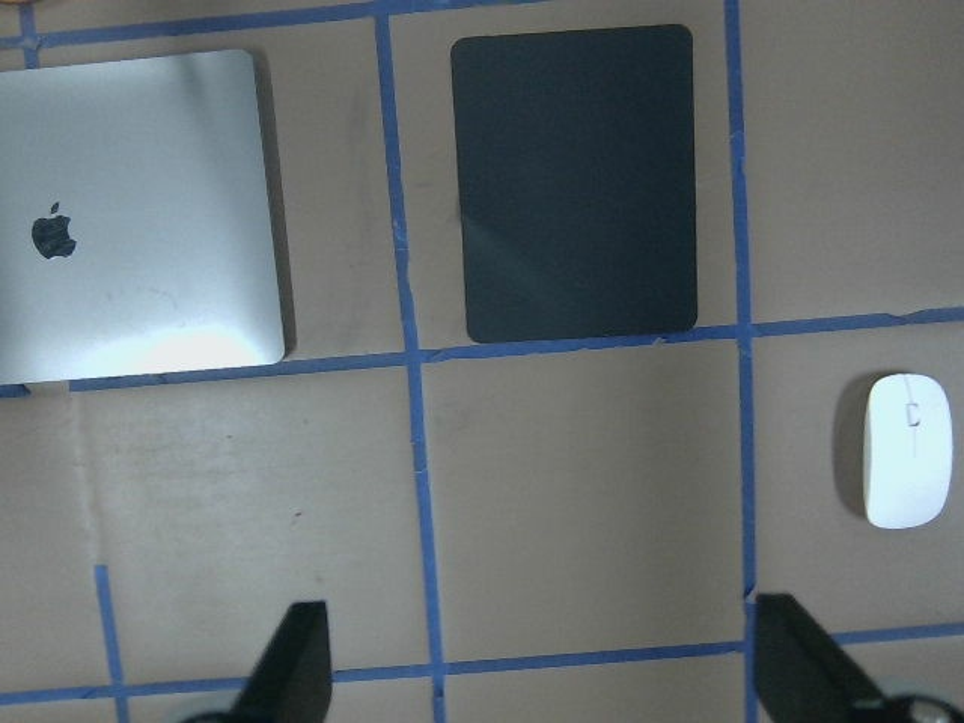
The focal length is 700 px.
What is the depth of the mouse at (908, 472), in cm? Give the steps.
True size: about 11.4 cm
Edge pixels: (908, 374), (908, 527)
Size in pixels = 527 - 374 = 153 px
Distance from the camera = focal length * true size / size in pixels = 700 * 11.4 / 153 = 52.2 cm
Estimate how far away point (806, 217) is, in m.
0.495
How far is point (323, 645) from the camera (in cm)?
14.1
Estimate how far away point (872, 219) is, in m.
0.495
